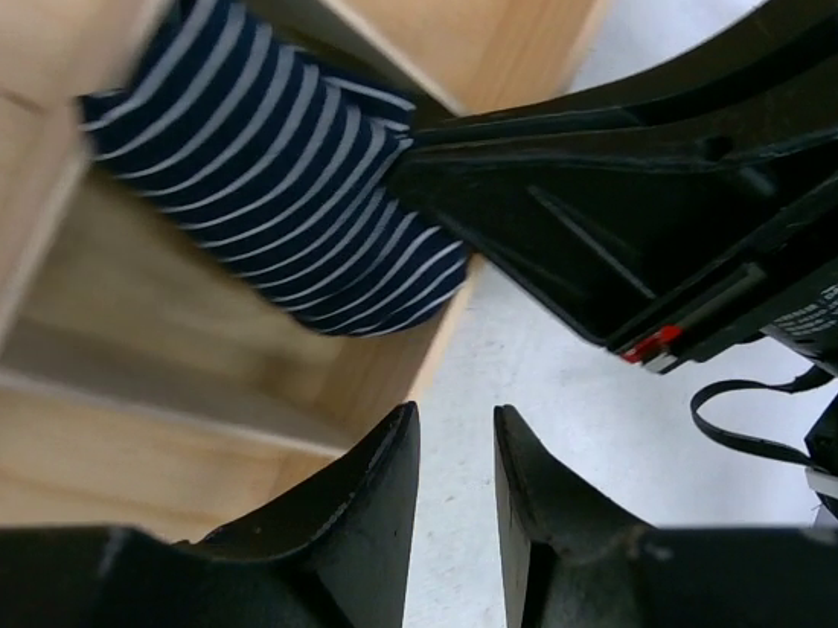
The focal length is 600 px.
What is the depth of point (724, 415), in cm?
47.7
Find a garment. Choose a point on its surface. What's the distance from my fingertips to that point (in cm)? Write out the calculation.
Where the fingertips would meet: at (458, 414), depth ~ 14.9 cm
Garment: at (265, 148), depth ~ 13.7 cm
Forward = object depth - fingertip depth = 13.7 - 14.9 = -1.2 cm
Right of the fingertips ~ -4.4 cm
Down from the fingertips ~ -6.2 cm
Total distance = sqrt(forward**2 + right**2 + down**2) = sqrt((-1.2)**2 + (-4.4)**2 + (-6.2)**2) = 7.7 cm
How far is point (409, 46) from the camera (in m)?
0.210
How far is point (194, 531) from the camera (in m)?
0.211
